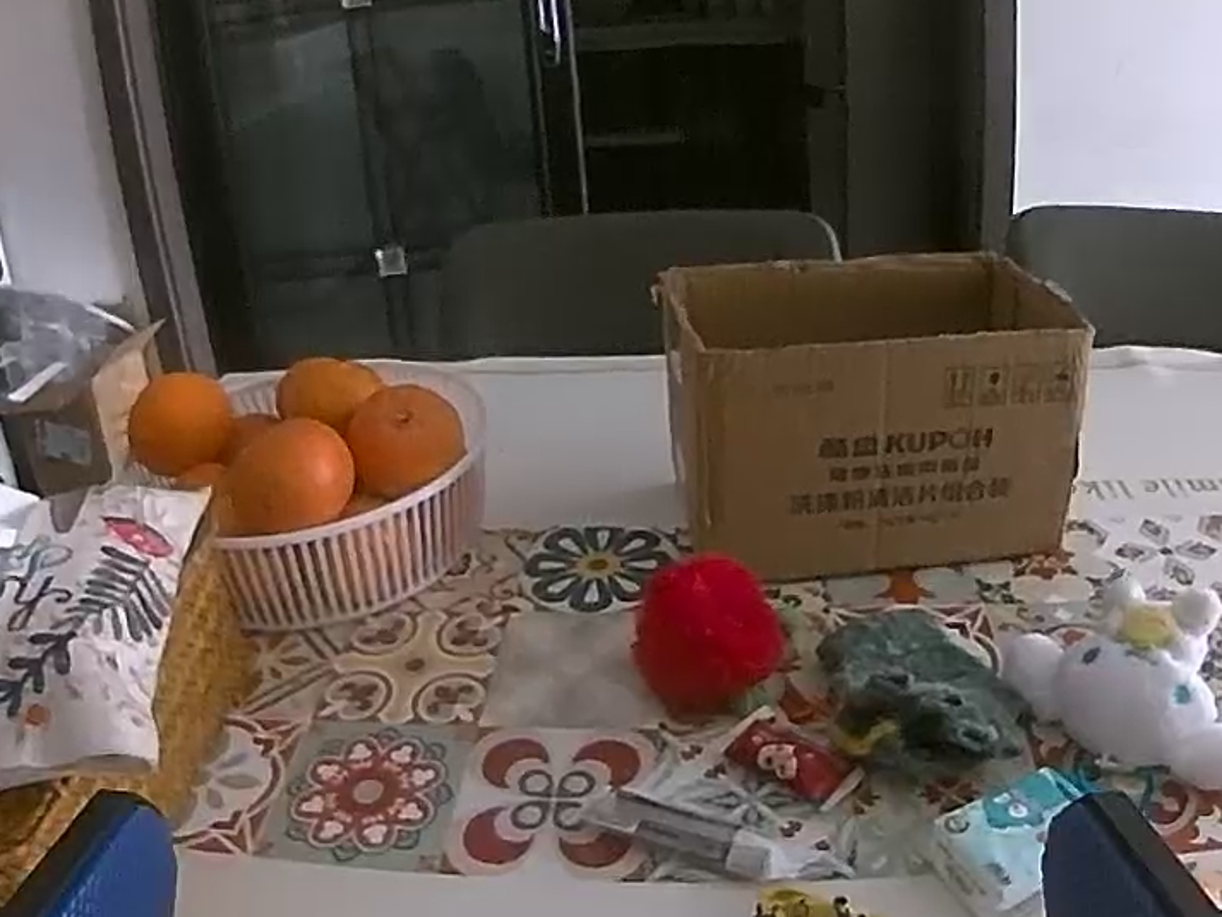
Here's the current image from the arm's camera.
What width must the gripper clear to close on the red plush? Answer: 73 millimeters
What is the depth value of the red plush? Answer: 502 millimeters
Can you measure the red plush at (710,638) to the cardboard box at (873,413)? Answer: 158 millimeters
